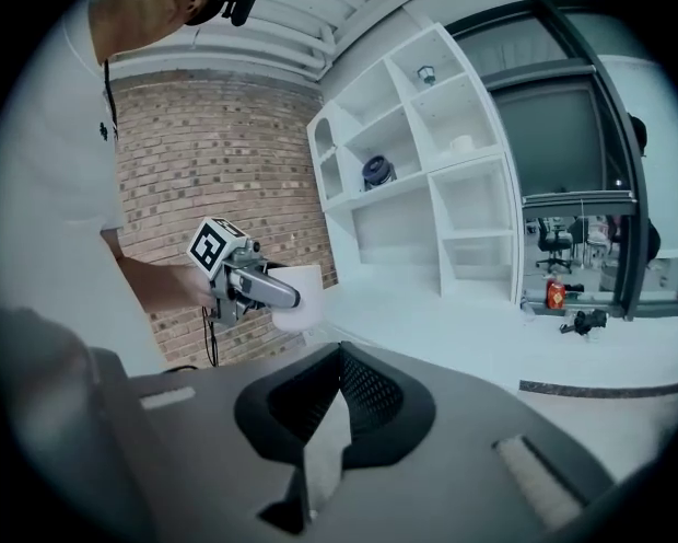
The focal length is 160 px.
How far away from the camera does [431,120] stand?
0.558m

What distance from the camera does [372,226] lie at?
113.9cm

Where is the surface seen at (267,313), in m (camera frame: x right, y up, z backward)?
(-0.452, -0.268, -0.989)

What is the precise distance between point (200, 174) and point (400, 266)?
133.8 cm

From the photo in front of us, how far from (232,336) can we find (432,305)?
3.471ft

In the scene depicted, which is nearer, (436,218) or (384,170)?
(436,218)

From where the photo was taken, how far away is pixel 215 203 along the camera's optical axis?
0.767 metres

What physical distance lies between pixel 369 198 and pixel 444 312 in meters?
0.705

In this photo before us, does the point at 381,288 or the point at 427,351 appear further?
the point at 381,288

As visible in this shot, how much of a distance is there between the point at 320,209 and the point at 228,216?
0.653m

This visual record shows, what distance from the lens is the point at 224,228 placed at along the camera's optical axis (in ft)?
0.692

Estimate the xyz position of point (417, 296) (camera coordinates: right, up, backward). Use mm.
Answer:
(350, -113, -697)

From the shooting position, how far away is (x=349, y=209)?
3.816 ft

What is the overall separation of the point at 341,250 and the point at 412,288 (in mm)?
575

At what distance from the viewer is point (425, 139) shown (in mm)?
533

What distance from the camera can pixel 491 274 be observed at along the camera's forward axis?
60.3 centimetres

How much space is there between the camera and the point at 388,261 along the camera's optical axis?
3.677ft

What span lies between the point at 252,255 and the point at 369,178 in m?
0.761

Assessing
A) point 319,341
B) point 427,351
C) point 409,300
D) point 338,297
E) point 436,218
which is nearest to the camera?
point 427,351

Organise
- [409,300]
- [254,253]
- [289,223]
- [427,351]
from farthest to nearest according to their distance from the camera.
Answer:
[289,223], [409,300], [427,351], [254,253]

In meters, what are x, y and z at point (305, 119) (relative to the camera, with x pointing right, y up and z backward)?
(-0.282, 1.241, -1.046)

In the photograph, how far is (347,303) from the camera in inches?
31.89

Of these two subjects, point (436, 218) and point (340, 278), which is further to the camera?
point (340, 278)
